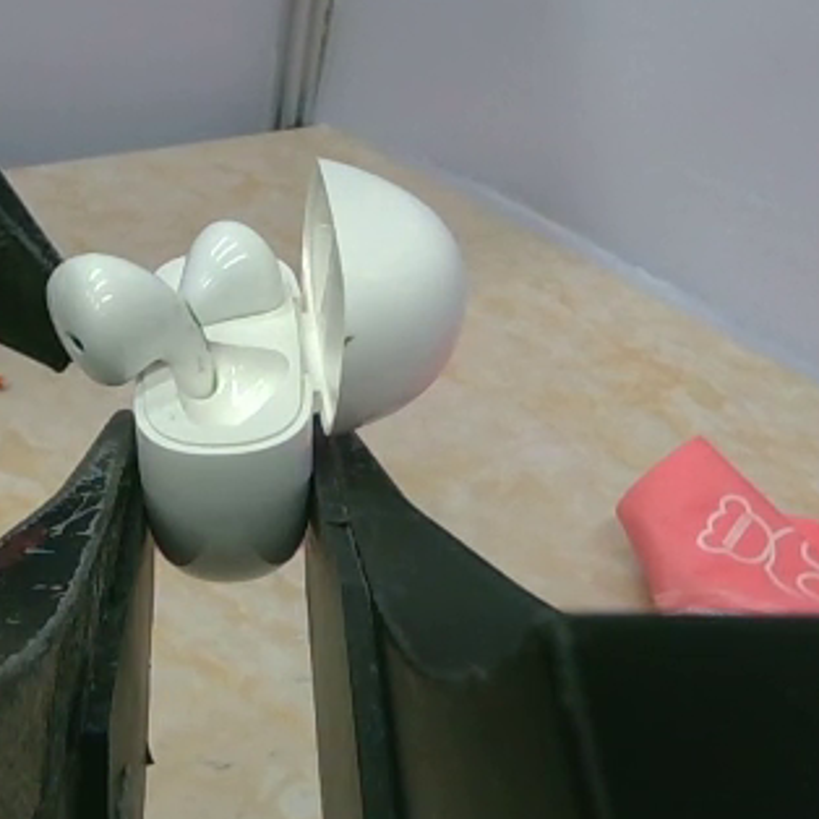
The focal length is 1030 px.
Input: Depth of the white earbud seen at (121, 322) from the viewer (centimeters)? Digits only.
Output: 11.3
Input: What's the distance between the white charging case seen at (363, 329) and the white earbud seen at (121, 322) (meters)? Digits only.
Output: 0.027
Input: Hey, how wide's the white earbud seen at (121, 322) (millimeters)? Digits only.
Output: 18
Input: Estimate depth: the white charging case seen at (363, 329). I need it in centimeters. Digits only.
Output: 10.8
